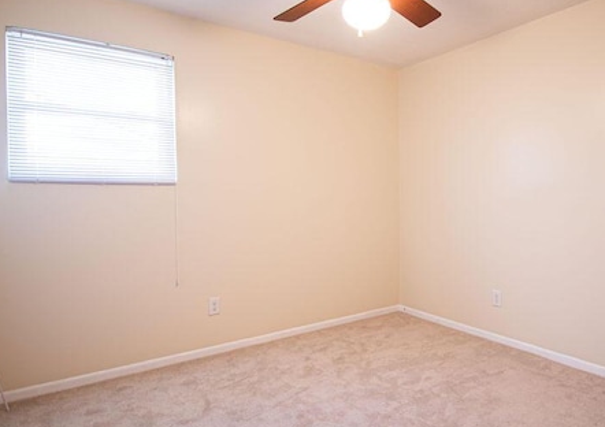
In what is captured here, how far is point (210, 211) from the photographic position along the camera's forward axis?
3.17m

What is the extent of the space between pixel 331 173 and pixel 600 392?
253 centimetres

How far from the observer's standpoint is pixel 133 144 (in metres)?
2.89

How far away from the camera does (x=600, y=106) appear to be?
2.48m

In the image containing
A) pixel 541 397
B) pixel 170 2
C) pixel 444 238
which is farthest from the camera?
pixel 444 238

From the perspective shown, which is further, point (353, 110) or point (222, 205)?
point (353, 110)

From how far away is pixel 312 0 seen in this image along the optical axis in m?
2.10

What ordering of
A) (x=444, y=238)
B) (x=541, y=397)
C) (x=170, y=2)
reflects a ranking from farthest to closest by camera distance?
(x=444, y=238)
(x=170, y=2)
(x=541, y=397)

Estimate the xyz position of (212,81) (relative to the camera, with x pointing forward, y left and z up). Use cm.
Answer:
(315, 66, 99)

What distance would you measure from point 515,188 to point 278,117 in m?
1.99

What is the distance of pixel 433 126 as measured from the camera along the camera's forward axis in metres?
3.73

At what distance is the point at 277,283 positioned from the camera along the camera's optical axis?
11.4ft

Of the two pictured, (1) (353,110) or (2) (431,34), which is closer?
(2) (431,34)

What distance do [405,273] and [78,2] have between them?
3.42 metres

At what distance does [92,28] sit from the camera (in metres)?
2.74

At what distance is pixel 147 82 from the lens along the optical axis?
9.60 ft

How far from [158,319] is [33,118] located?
1.49 m

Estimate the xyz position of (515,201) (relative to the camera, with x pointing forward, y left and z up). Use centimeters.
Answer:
(305, -167, 9)

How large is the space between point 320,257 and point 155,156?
160 cm

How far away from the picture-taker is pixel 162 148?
9.81ft

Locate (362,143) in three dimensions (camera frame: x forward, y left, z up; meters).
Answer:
(3.90, -0.58, 0.68)

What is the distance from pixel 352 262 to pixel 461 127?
1.58 metres

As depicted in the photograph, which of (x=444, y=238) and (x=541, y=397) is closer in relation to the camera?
(x=541, y=397)
